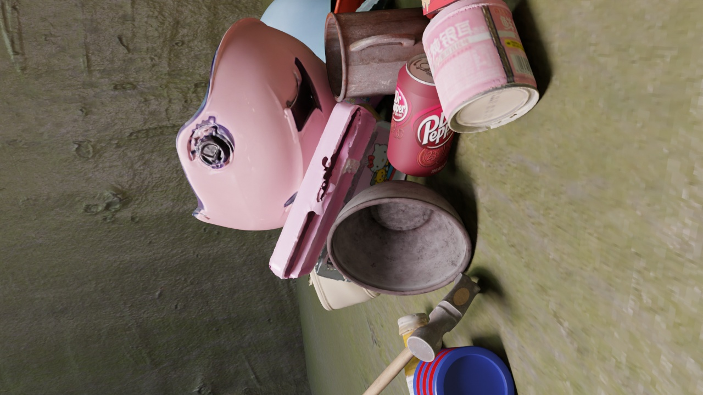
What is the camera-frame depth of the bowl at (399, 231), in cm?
53.1
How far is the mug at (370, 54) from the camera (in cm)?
51.6
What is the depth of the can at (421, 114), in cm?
49.2
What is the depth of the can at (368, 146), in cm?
70.1
